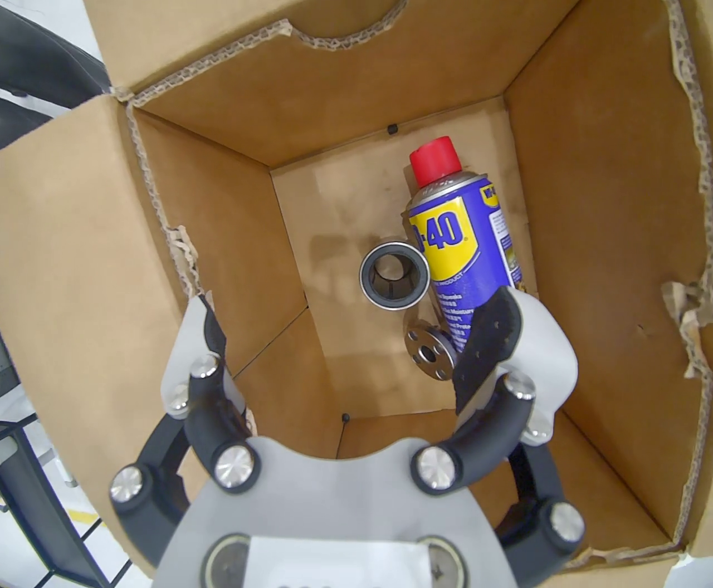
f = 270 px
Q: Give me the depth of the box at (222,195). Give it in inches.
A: 6.8
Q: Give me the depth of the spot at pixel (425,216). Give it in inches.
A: 7.6
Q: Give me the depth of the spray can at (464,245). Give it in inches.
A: 7.2
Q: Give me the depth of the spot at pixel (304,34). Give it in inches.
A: 4.2
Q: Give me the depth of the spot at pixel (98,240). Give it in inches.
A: 4.7
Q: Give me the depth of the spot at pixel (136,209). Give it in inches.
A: 4.6
